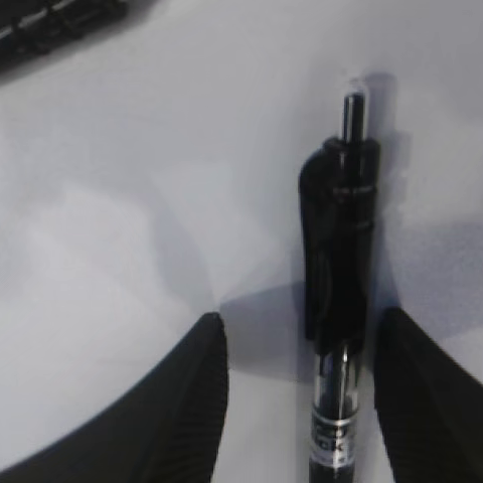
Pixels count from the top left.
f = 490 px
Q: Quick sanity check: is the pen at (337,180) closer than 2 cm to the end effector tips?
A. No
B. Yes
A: A. No
